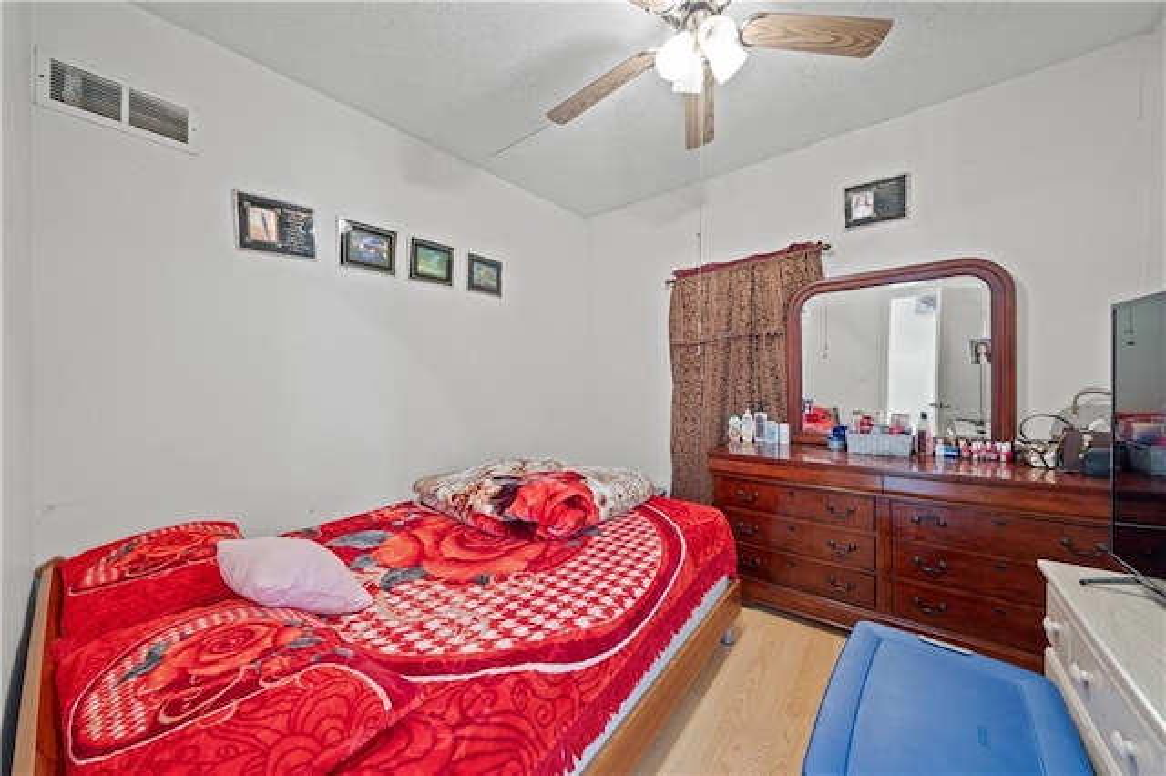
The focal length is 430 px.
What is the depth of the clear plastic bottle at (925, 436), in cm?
211.3
